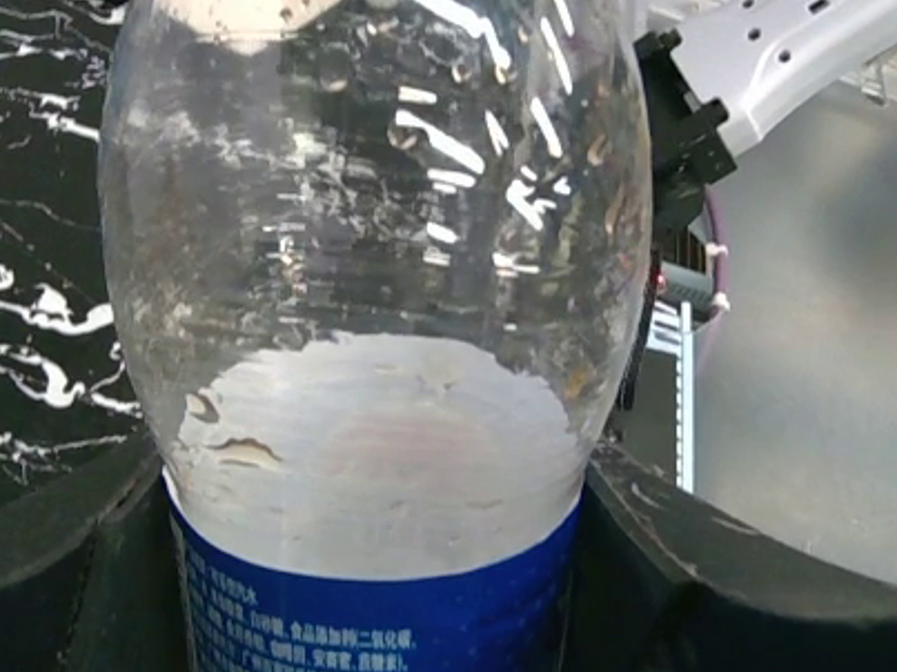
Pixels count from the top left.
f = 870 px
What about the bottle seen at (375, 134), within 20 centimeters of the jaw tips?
Yes
